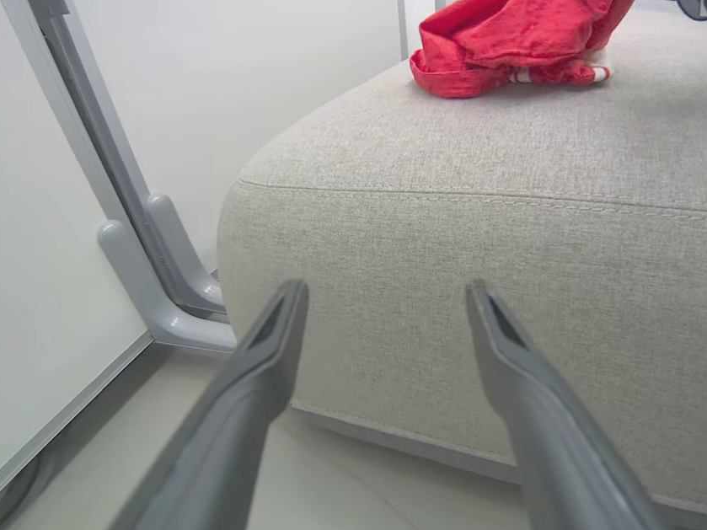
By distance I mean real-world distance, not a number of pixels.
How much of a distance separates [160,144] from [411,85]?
38.8 cm

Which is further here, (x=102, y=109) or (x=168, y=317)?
(x=168, y=317)

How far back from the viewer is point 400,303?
0.279 m

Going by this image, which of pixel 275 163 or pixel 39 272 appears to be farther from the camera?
pixel 39 272

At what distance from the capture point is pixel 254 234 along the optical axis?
330 millimetres

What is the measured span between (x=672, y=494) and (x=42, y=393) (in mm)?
619

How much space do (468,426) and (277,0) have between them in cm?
81.5

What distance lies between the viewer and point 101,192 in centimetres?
53.6

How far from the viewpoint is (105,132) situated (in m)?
0.532

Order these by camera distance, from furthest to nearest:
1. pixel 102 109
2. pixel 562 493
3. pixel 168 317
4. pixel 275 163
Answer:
pixel 168 317
pixel 102 109
pixel 275 163
pixel 562 493

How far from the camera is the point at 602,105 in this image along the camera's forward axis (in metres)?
0.264

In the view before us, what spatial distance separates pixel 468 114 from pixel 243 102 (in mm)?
548

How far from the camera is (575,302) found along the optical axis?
0.224m

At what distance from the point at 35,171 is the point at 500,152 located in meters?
0.481

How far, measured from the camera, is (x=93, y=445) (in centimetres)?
56.1

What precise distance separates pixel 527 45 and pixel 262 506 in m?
0.503

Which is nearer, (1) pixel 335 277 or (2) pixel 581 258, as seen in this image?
(2) pixel 581 258

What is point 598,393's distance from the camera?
0.793 ft

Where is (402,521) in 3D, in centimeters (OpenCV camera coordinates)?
(5.0, 26.1, 41.4)

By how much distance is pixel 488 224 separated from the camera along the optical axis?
240mm

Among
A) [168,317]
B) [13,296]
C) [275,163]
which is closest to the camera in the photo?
[275,163]

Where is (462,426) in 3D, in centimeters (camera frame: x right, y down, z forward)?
(8.7, 12.8, 31.9)

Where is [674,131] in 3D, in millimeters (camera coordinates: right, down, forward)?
(194, -81, 225)
